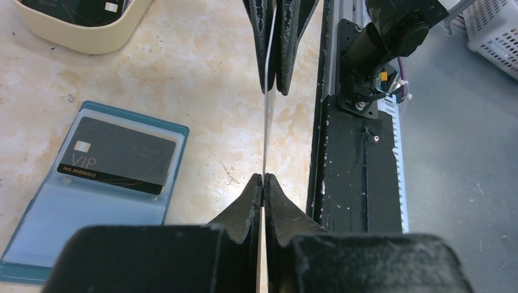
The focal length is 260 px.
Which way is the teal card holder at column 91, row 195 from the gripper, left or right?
Left.
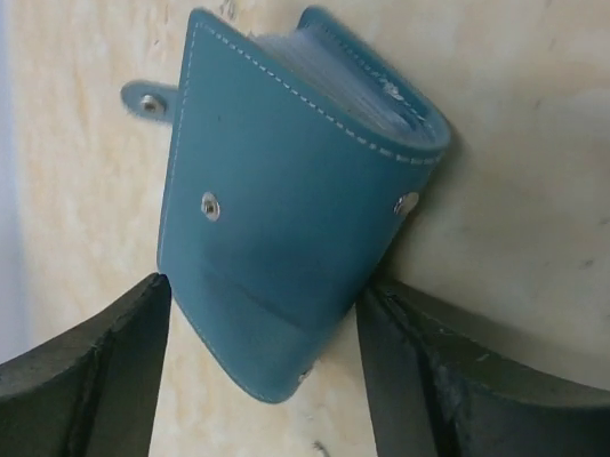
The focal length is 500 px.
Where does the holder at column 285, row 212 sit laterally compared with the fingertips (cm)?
Right: 0.6 centimetres.
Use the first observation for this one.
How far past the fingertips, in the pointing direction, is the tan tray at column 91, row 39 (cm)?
16.5 centimetres.
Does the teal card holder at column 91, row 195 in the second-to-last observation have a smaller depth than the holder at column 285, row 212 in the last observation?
Nope.
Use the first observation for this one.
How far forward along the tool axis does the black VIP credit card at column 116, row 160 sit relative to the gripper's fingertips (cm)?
6.1 centimetres.
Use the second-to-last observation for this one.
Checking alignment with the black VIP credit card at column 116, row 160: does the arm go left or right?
Left.
